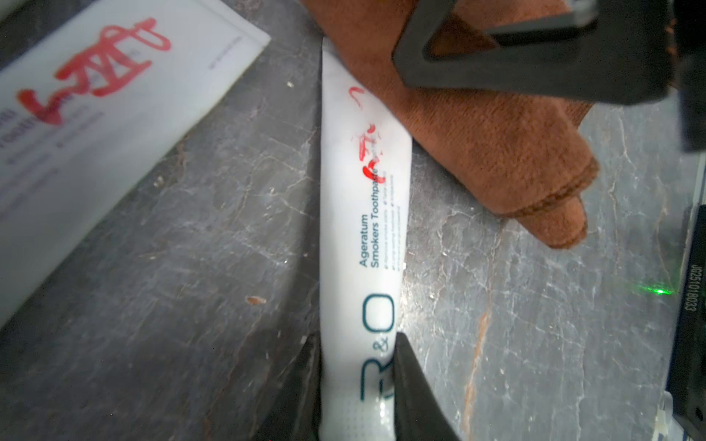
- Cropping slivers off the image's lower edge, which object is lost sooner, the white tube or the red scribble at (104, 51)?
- The white tube.
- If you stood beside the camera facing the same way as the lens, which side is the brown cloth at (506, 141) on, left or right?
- Right.
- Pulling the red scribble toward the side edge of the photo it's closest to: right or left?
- Left.
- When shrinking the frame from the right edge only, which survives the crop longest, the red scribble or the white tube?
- The red scribble.
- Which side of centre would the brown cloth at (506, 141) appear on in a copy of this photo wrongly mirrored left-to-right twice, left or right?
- Right.
